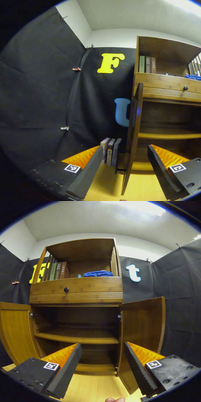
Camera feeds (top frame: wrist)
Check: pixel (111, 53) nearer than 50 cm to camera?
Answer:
no
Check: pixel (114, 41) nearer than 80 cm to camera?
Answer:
no
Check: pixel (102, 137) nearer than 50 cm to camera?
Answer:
no
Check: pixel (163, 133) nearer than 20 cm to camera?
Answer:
no
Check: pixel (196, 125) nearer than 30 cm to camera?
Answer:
no
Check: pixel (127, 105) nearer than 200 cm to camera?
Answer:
yes
